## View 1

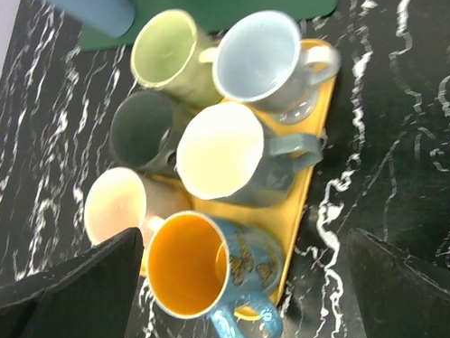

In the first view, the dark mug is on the left.
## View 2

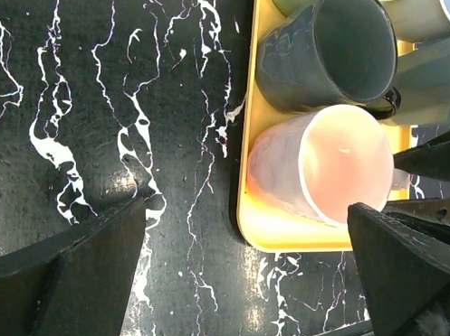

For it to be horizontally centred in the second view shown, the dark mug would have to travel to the left.
